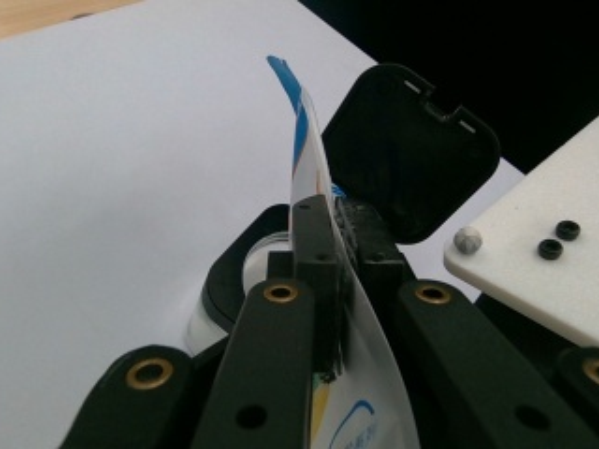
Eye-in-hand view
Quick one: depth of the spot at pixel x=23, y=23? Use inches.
13.8 in.
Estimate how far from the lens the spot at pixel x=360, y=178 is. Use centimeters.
20.4 cm.
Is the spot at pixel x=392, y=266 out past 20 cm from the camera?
No.
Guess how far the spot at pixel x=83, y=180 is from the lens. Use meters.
0.270 m.
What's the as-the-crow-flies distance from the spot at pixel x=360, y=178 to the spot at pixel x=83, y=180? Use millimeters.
188 mm.
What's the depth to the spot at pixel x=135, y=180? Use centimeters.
28.4 cm.
